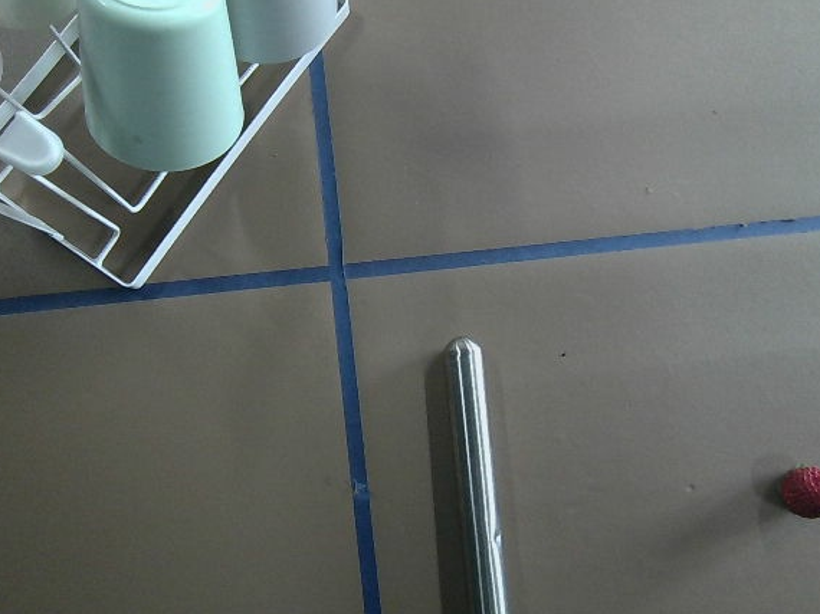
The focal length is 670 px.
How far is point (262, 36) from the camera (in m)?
0.324
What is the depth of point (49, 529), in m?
0.391
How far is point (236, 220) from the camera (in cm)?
41.6
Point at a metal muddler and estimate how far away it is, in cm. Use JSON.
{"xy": [488, 604], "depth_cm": 38.7}
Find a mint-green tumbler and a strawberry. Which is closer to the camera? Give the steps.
Mint-green tumbler: at (160, 66), depth ≈ 28.1 cm
Strawberry: at (812, 496), depth ≈ 39.6 cm
Comparison: 28.1 < 39.6
Closer: mint-green tumbler
